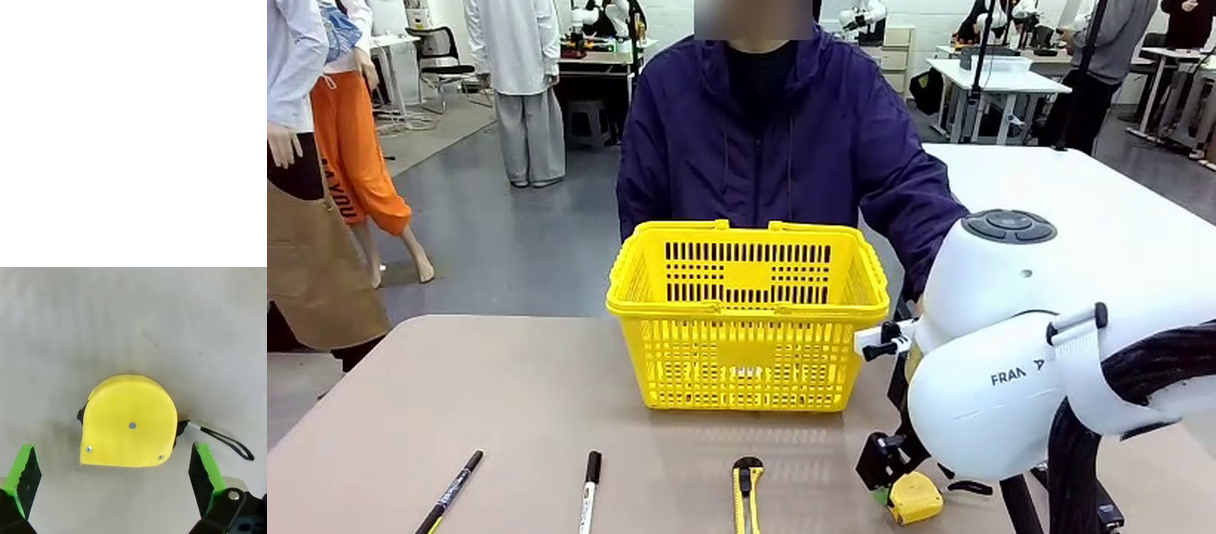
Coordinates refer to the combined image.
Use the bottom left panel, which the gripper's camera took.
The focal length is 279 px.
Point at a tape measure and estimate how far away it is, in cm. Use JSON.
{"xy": [128, 421], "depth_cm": 16.4}
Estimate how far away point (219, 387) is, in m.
0.183
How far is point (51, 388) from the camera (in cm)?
18.1
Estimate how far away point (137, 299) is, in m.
0.172
